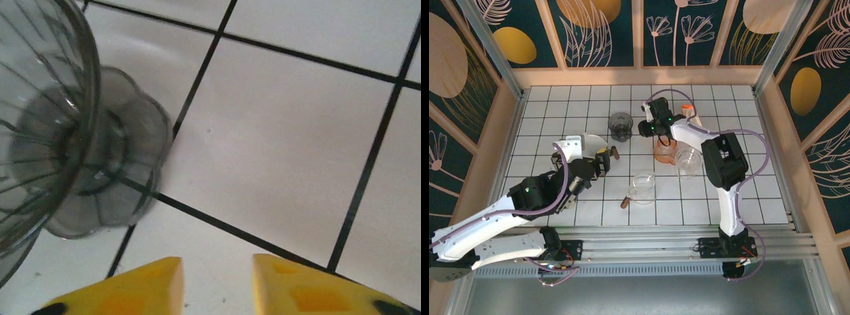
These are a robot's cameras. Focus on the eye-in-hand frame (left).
The left-right offset of the grey dripper near column 33, row 124 with respect to the end effector is 101 millimeters left.
The grey dripper near column 33, row 124 appears at a camera distance of 169 millimeters.
In the wrist camera frame, the gripper points at the grey dripper near column 33, row 124 by going up.
